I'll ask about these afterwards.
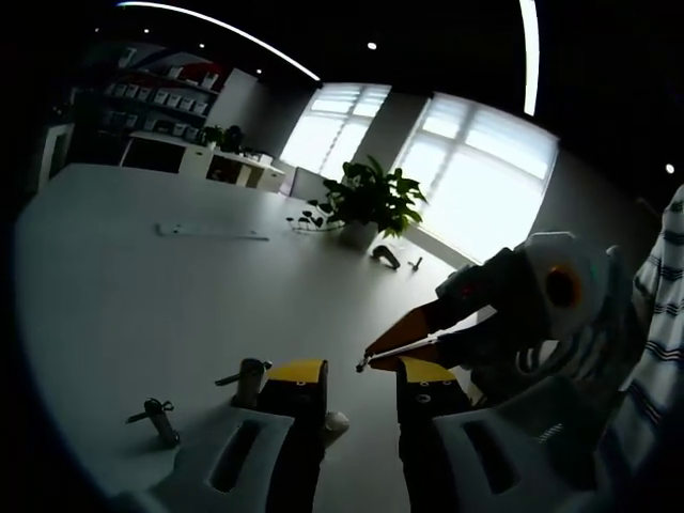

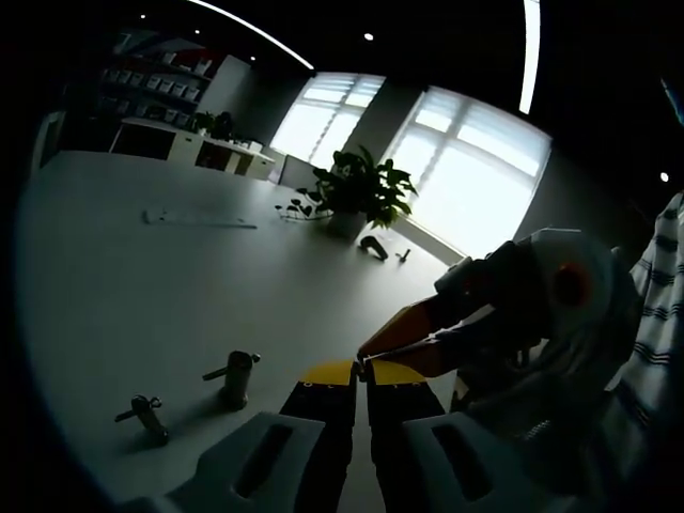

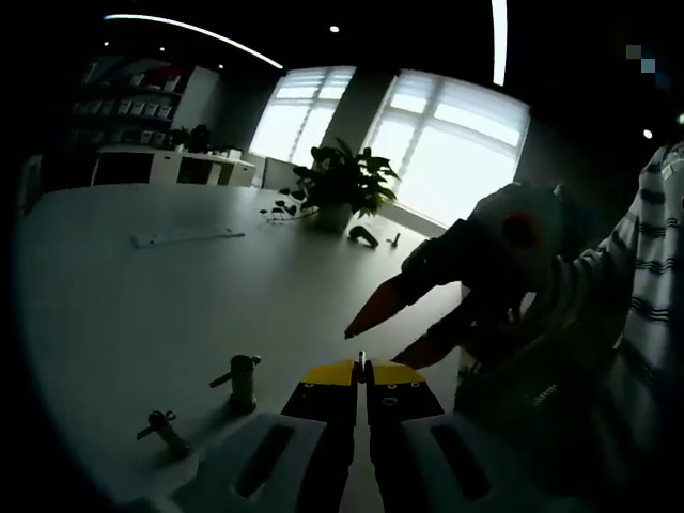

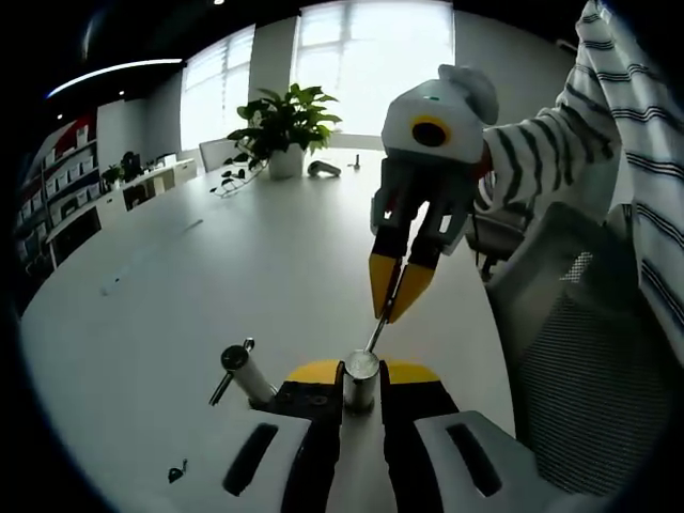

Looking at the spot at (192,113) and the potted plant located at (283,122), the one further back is the spot at (192,113).
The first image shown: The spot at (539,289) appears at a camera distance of 0.1 m.
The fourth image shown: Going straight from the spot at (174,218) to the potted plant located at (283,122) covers 0.5 m.
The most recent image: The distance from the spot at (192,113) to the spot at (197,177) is 3.1 m.
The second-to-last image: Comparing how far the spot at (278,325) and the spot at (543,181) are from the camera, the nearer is the spot at (278,325).
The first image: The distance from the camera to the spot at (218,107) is 3.3 m.
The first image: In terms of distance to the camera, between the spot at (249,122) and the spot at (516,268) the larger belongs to the spot at (249,122).
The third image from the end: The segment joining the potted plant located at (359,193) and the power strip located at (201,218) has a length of 0.6 m.
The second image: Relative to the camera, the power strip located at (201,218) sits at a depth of 0.4 m.
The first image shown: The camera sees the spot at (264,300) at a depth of 0.3 m.
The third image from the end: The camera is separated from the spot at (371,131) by 2.6 m.
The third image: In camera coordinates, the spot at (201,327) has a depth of 0.2 m.
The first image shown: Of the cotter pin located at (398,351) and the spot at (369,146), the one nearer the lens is the cotter pin located at (398,351).
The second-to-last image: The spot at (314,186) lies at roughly 0.8 m from the camera.
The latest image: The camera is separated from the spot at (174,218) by 0.4 m.
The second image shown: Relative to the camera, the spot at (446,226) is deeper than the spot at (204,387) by 2.2 m.
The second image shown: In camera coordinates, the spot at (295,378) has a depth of 0.2 m.
